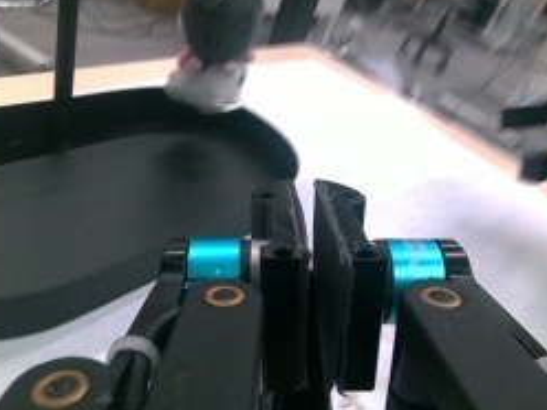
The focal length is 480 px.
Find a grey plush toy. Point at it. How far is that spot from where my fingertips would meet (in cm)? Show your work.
Where the fingertips would meet: pixel (301, 250), depth: about 11.4 cm
Grey plush toy: pixel (223, 3), depth: about 31.4 cm
Forward = object depth - fingertip depth = 31.4 - 11.4 = 20.0 cm
Right of the fingertips: about -3.4 cm
Down from the fingertips: about -14.9 cm
Total distance = sqrt(forward^2 + right^2 + down^2) = sqrt(20.0^2 + (-3.4)^2 + (-14.9)^2) = 25.2 cm
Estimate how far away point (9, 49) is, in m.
1.652
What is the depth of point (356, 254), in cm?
8.2
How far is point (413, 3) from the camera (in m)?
3.694
